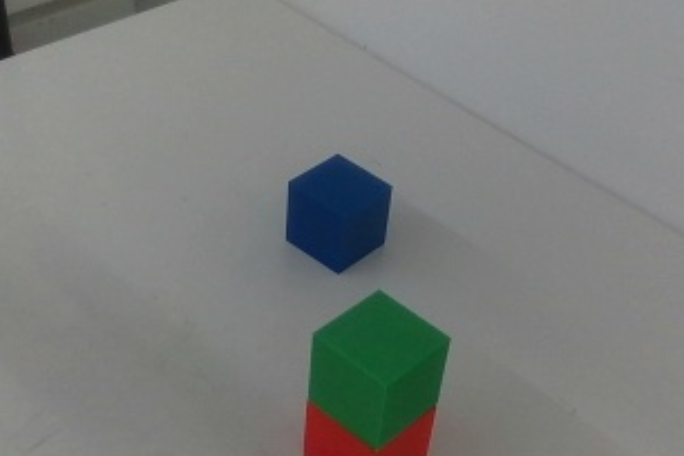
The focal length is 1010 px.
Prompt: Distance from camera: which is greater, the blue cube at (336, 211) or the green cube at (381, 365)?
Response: The blue cube.

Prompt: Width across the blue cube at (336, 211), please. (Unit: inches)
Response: 3.1 inches.

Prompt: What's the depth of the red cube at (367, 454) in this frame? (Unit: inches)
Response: 21.0 inches.

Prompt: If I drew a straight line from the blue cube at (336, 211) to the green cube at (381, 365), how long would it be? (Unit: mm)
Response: 185 millimetres.

